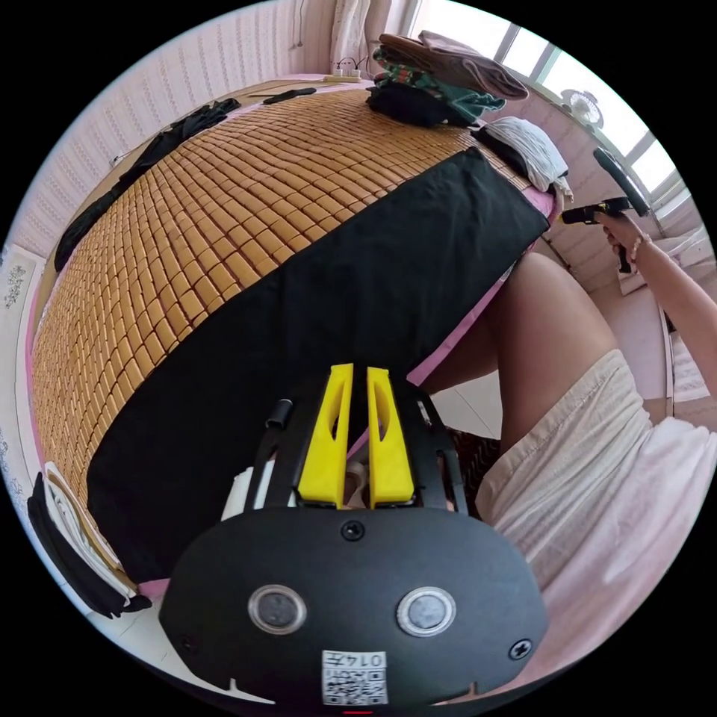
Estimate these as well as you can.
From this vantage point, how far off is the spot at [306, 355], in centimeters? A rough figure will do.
24 cm

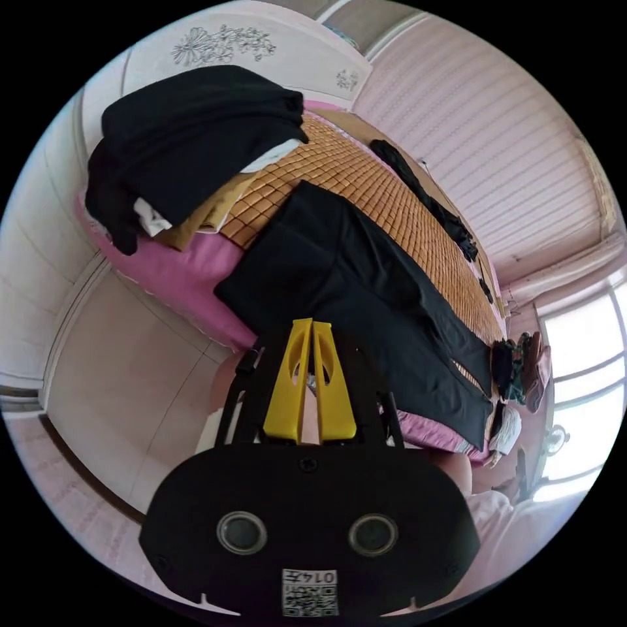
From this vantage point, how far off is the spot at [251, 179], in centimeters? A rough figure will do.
34 cm

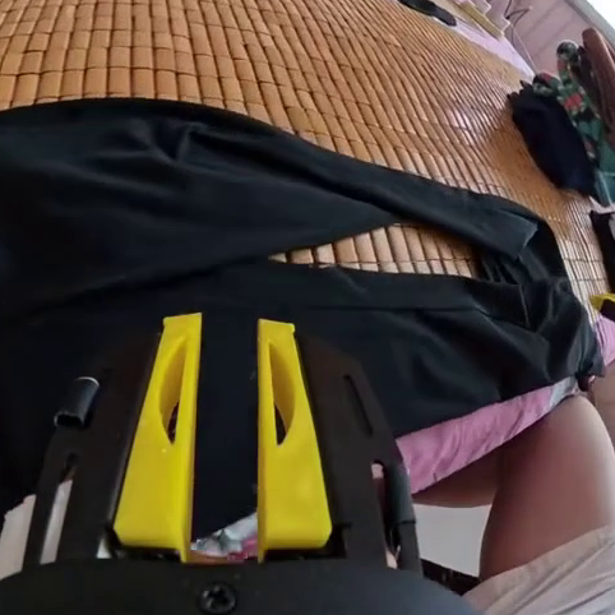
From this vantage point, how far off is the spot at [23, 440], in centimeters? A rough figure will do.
21 cm

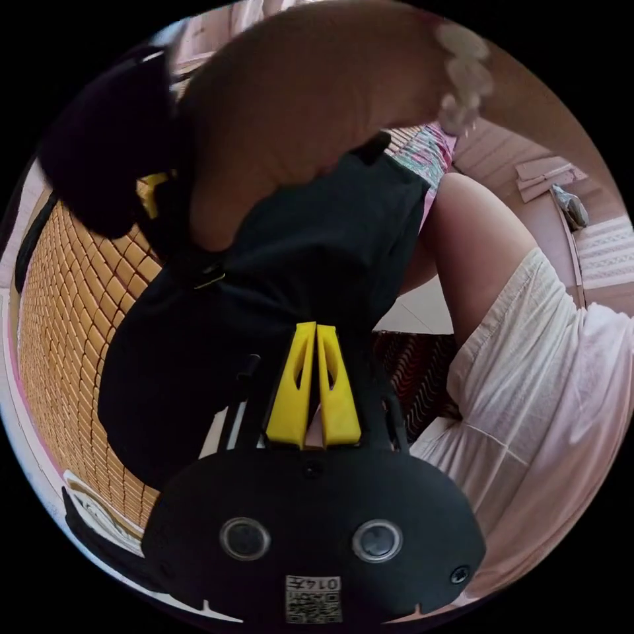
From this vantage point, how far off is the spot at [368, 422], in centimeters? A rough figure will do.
6 cm

